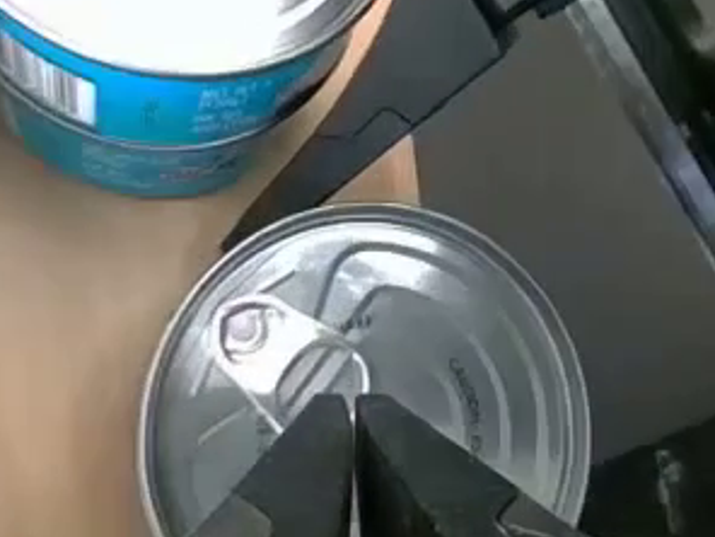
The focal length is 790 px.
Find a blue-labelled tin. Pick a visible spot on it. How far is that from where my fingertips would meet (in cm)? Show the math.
Where the fingertips would meet: at (354, 425), depth ≈ 11.0 cm
Blue-labelled tin: at (160, 172), depth ≈ 17.0 cm
Ahead = object depth − fingertip depth = 17.0 − 11.0 = 6.0 cm
Right of the fingertips ≈ -3.7 cm
Down from the fingertips ≈ -4.4 cm
Total distance = √(ahead² + right² + down²) = √(6.0² + (-3.7)² + (-4.4)²) = 8.3 cm
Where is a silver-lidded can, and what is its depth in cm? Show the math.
Location: (368, 301)
Opposite edges: (149, 384), (576, 356)
Size in the image = √((576 − 149)² + (384 − 356)²) = 428 px
Real size ≈ 8.0 cm
Distance = focal length × real size / size in the image = 790 × 8.0 / 428 = 14.8 cm
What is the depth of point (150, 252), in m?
0.187
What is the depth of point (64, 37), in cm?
12.4
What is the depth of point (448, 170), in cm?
21.4
